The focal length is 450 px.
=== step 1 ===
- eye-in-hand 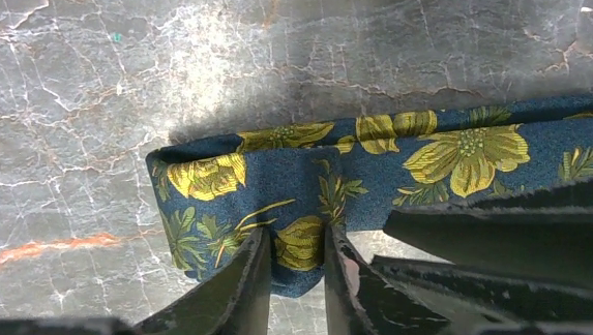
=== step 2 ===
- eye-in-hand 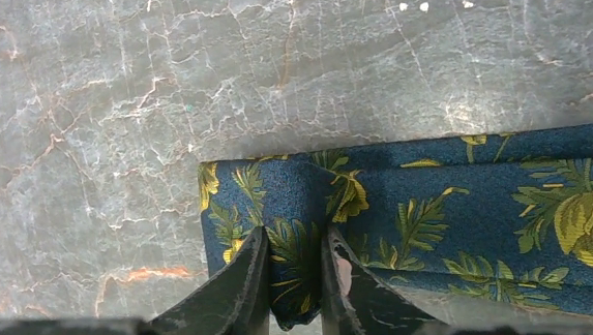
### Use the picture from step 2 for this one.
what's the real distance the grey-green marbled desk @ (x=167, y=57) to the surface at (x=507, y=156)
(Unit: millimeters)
A string stretched from the grey-green marbled desk @ (x=167, y=57) to the surface at (x=507, y=156) would measure 158 millimeters.

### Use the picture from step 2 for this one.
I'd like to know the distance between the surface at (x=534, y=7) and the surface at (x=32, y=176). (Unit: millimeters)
The segment joining the surface at (x=534, y=7) and the surface at (x=32, y=176) has a length of 308 millimeters.

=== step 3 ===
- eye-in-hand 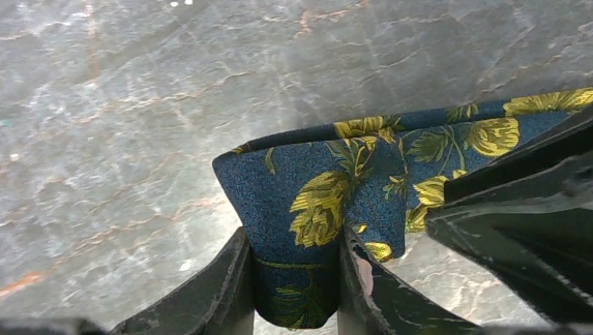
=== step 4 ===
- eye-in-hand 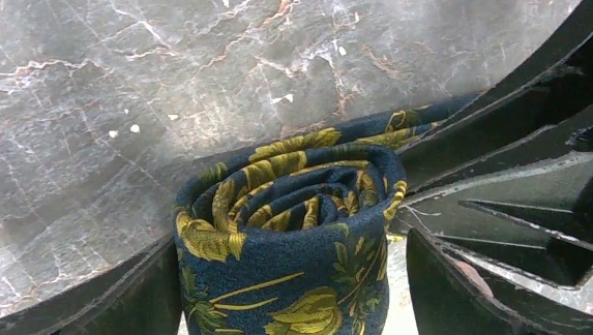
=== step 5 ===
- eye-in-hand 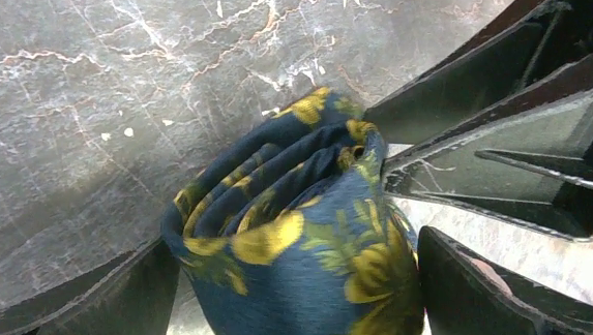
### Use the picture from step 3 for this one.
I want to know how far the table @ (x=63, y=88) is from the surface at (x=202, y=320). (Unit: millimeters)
The surface at (x=202, y=320) lies at a distance from the table @ (x=63, y=88) of about 197 millimeters.

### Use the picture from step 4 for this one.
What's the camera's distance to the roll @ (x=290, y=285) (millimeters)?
From the lens, the roll @ (x=290, y=285) is about 113 millimeters away.

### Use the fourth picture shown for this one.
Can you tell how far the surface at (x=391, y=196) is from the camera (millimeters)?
The surface at (x=391, y=196) sits 134 millimeters from the camera.

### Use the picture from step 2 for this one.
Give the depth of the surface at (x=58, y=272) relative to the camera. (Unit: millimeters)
The distance from the camera to the surface at (x=58, y=272) comes out to 299 millimeters.

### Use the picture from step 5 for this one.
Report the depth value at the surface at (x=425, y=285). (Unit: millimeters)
The distance between the lens and the surface at (x=425, y=285) is 134 millimeters.

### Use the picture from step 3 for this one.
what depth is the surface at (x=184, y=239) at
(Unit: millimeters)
The camera is separated from the surface at (x=184, y=239) by 229 millimeters.

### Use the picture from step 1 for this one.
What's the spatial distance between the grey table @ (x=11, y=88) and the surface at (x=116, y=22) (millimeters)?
The grey table @ (x=11, y=88) and the surface at (x=116, y=22) sit about 49 millimeters from each other.

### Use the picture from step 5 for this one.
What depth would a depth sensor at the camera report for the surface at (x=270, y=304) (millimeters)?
The camera sees the surface at (x=270, y=304) at a depth of 107 millimeters.

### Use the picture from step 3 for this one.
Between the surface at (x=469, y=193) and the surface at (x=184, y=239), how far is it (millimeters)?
In the real scene, the surface at (x=184, y=239) and the surface at (x=469, y=193) are separated by 140 millimeters, point to point.

